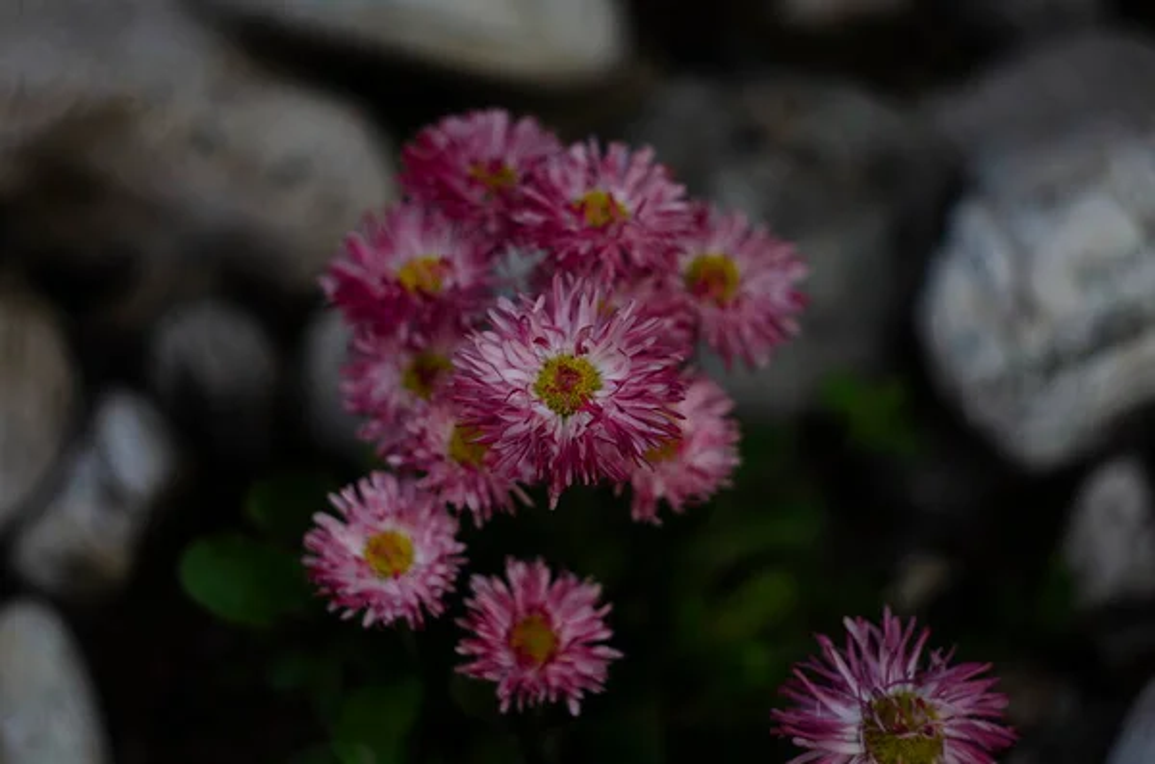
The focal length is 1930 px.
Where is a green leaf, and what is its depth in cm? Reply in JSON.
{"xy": [243, 580], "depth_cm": 39.7}
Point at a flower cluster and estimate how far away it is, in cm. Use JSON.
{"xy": [532, 376], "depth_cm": 31.2}
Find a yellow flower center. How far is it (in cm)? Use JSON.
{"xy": [566, 383], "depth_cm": 30.9}
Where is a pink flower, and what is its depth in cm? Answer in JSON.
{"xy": [568, 387], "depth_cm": 30.9}
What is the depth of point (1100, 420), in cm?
51.5
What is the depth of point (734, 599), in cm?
44.1
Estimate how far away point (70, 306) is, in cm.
58.0
